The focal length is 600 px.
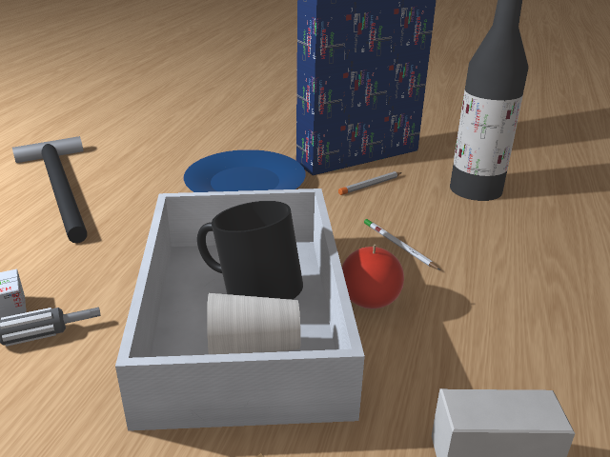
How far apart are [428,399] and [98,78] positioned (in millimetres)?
1149

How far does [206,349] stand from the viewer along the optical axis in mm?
594

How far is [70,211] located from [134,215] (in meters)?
0.088

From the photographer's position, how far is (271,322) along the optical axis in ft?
1.810

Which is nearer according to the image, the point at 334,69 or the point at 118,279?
the point at 118,279

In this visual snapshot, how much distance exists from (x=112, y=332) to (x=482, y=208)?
0.531 m

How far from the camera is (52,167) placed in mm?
906

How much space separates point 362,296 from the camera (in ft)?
2.070

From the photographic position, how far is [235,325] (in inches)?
21.45

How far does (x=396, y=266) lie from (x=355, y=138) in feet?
1.202

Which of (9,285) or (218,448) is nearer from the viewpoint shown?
(218,448)

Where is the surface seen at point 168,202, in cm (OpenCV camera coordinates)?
(-16.7, -3.2, 72.4)

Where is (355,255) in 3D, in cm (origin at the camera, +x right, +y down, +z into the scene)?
(5.3, 2.9, 64.5)

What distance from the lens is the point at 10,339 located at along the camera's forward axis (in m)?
0.583

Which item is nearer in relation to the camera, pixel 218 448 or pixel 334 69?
pixel 218 448

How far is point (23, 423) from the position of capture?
1.679 ft

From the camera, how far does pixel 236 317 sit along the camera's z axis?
1.795 ft
